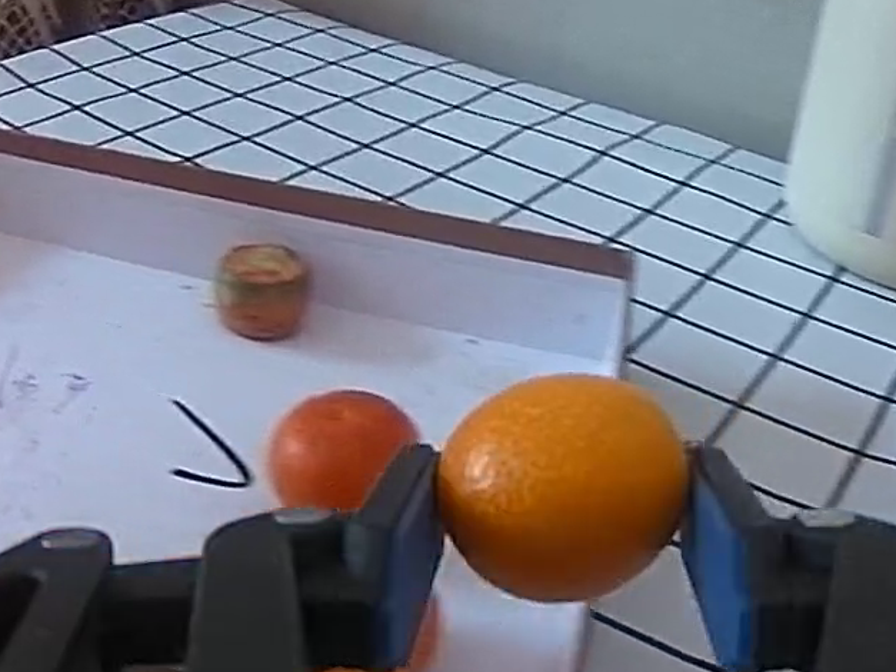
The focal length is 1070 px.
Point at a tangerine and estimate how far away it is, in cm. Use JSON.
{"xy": [562, 485], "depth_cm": 13.0}
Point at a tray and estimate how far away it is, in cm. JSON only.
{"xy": [62, 369], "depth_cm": 33.2}
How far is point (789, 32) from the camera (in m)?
0.600
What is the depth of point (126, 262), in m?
0.398
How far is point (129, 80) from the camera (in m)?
0.580
